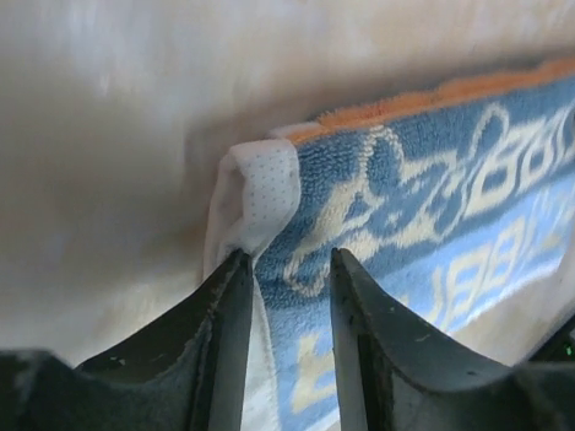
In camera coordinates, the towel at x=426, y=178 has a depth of 17.8 centimeters.
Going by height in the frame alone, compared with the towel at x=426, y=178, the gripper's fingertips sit lower.
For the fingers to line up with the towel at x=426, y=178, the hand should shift 4.6 centimeters right.
